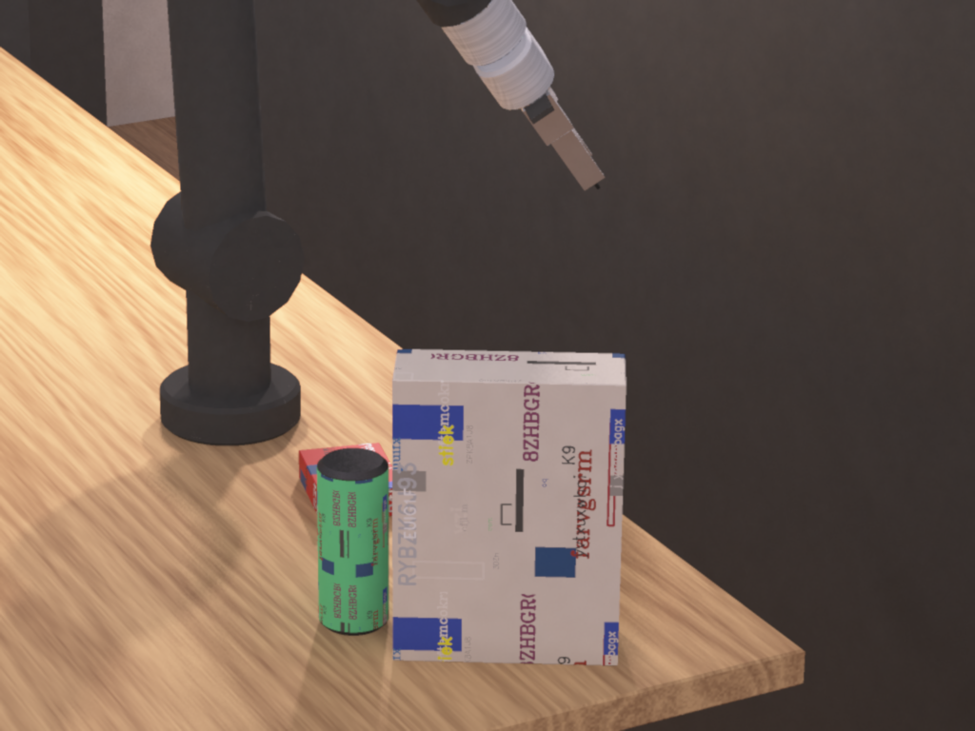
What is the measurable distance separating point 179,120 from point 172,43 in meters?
0.07

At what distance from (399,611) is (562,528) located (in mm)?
137

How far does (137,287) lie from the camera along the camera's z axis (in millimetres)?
2915

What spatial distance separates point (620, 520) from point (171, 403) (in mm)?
558

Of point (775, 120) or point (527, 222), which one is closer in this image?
point (775, 120)

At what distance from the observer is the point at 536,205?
324.2 centimetres

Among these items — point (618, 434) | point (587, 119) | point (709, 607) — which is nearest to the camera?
point (618, 434)

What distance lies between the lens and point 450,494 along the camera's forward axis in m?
2.15

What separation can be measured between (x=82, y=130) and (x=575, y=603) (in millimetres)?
1369

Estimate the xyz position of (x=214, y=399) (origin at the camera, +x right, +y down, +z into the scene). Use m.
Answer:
(-0.234, 0.029, 2.571)

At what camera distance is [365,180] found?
3629 mm

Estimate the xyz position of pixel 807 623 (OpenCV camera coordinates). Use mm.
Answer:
(309, 249, 2889)

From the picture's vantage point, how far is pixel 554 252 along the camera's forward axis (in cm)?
322.4

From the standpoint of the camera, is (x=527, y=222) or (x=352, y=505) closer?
(x=352, y=505)

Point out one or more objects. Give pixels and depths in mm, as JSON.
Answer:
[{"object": "box", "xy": [507, 506], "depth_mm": 2157}]

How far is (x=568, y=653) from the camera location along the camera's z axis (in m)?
2.20

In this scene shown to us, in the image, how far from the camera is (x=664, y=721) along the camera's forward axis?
10.447 ft

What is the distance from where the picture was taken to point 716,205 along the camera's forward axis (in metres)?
2.91
